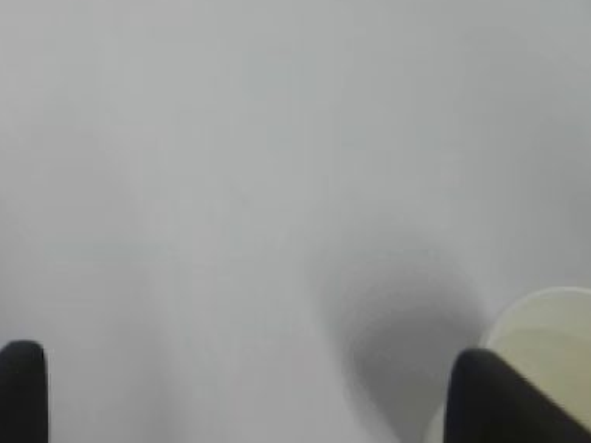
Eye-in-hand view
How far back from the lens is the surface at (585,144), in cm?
40.4cm
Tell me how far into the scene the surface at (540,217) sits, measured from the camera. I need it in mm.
374mm
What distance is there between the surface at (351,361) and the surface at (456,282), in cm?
6.4cm
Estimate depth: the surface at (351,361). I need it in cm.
31.9cm
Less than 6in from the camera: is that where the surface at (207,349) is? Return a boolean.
False
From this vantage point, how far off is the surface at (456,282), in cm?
34.7cm
